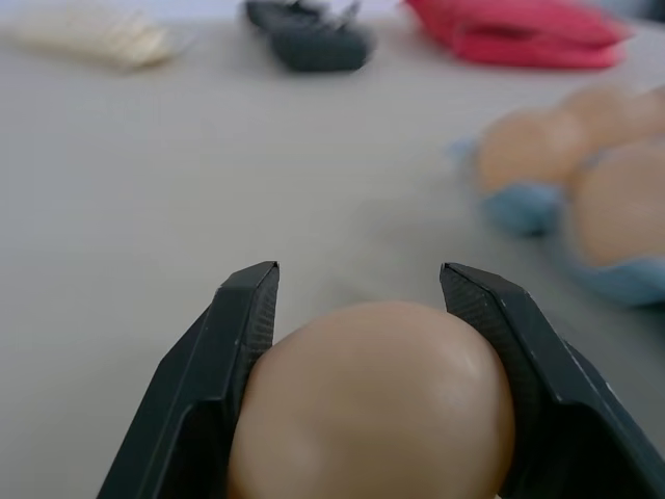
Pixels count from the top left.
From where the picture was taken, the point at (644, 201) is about 117 millimetres away.
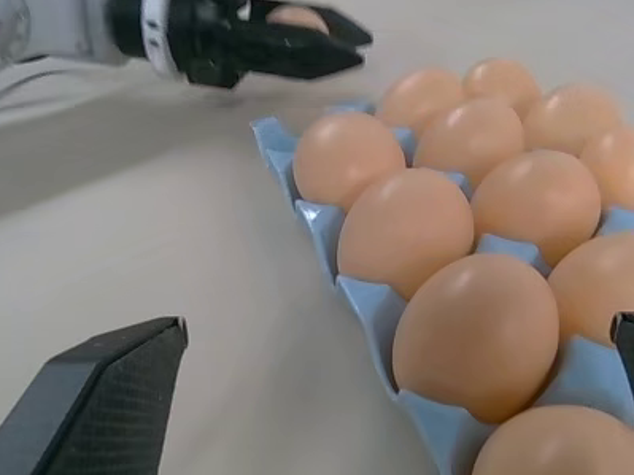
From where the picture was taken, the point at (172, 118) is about 380 millimetres away.
